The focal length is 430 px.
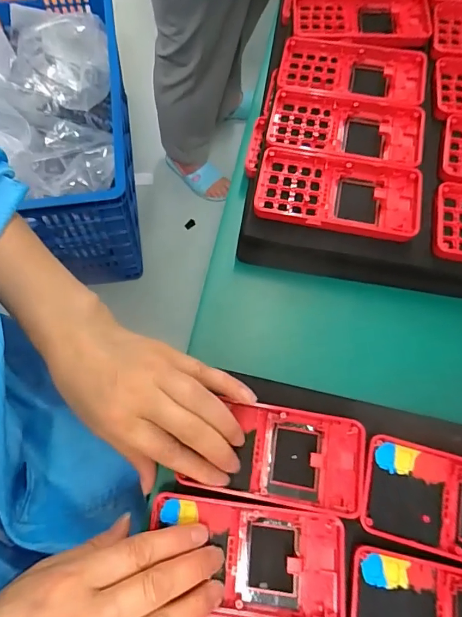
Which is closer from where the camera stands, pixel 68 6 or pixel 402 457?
pixel 402 457

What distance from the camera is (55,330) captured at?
0.968 ft

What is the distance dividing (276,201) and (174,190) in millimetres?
969

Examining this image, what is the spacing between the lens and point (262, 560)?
0.29 m

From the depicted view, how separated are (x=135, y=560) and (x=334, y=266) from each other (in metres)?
0.26

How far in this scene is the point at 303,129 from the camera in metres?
0.38

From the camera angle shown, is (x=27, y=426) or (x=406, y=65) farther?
(x=406, y=65)

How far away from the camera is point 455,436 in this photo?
327mm

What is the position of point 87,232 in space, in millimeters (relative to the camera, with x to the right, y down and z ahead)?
(-310, -163, 902)

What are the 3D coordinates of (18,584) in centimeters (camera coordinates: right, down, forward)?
(-11.8, 15.3, 23.5)

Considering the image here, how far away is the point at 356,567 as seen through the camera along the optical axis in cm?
28.5

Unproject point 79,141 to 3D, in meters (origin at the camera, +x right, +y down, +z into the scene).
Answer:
(-0.386, -0.423, 1.057)

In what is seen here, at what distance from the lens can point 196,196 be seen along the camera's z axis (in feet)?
4.08

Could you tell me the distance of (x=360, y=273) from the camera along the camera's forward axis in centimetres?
36.8

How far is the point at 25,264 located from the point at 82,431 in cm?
14.7

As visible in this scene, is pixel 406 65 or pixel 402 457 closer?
pixel 402 457

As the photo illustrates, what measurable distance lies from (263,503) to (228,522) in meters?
0.03

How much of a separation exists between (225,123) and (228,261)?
1122 millimetres

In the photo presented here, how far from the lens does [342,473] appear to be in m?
0.31

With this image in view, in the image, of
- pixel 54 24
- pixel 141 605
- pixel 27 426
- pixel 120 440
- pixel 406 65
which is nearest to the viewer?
pixel 141 605

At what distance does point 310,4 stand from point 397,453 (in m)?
0.42

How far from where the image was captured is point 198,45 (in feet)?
2.65

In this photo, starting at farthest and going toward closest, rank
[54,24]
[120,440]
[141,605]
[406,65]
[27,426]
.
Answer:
[54,24]
[406,65]
[27,426]
[120,440]
[141,605]
